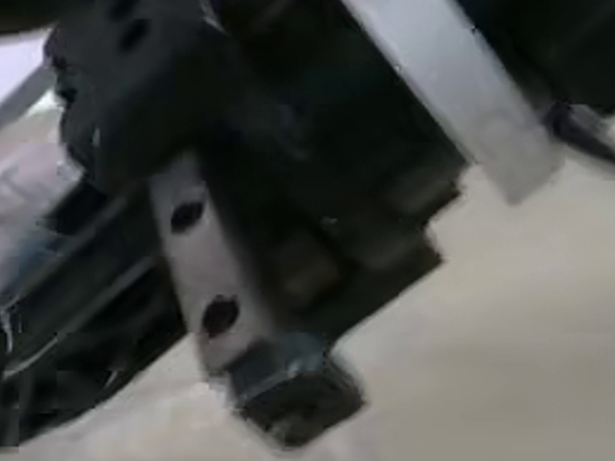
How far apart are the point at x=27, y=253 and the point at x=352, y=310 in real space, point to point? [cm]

5.1 cm

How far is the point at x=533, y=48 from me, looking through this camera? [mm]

131 mm

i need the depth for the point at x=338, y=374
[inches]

4.3 in

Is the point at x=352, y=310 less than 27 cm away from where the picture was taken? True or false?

True

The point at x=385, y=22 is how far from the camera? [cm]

11.9 cm

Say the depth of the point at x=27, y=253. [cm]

14.3 cm

